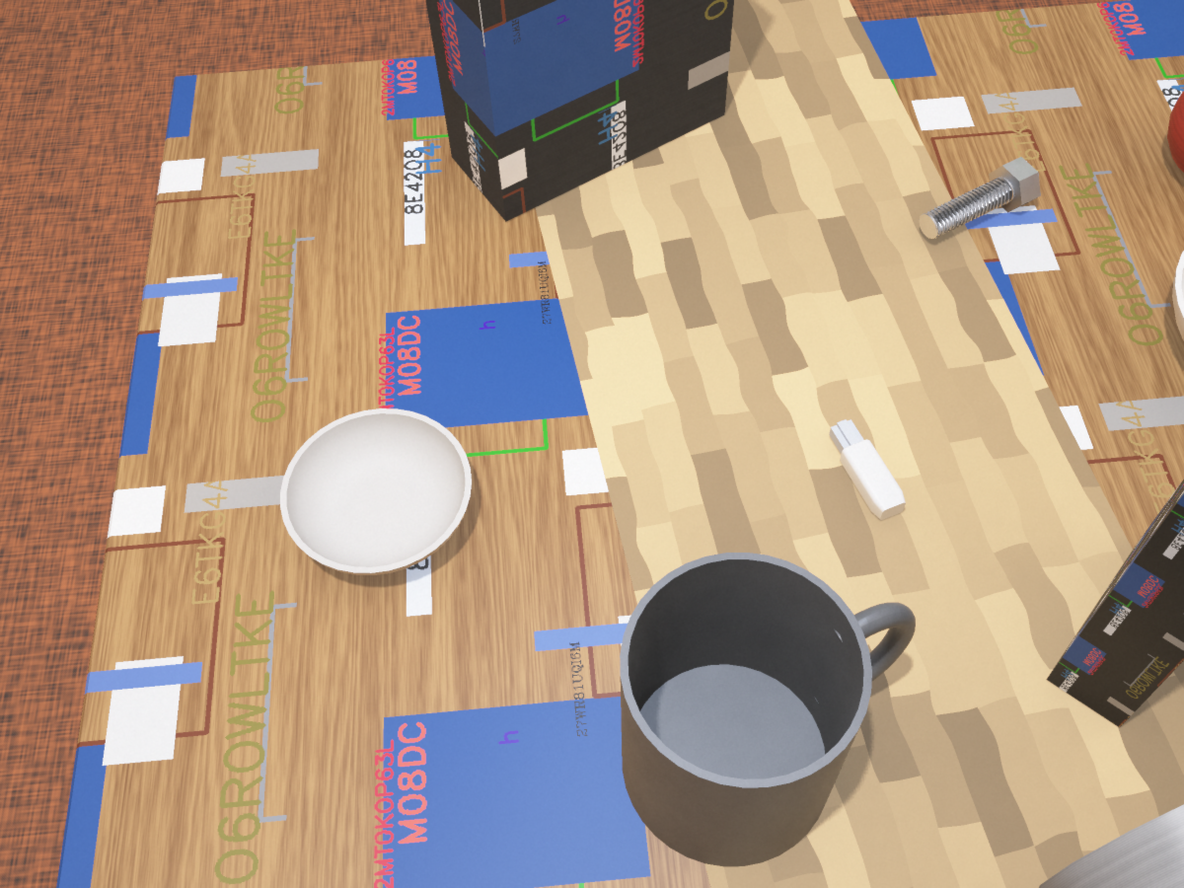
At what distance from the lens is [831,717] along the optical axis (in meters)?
0.512

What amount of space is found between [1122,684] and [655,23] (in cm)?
40.7

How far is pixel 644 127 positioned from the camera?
0.721 meters

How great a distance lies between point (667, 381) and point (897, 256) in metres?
0.157

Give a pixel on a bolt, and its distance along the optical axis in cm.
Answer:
(985, 198), 68.9 cm

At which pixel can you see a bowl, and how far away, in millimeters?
(376,491), 611 millimeters

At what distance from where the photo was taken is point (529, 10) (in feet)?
1.991

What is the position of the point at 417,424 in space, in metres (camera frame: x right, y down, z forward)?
(-0.087, -0.010, 0.613)

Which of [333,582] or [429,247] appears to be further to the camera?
[429,247]

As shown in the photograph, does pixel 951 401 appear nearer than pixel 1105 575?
No

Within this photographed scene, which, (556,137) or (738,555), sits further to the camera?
(556,137)

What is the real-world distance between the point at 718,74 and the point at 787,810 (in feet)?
1.461

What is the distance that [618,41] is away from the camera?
65.8 centimetres

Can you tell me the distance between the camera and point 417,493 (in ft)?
2.002

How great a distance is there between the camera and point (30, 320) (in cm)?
146.8

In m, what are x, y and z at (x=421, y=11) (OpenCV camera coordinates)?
(-0.244, -0.621, 1.761)

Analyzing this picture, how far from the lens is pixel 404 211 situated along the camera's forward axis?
0.720m

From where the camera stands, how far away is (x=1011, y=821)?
51.9cm

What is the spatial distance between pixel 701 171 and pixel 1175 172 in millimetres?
278
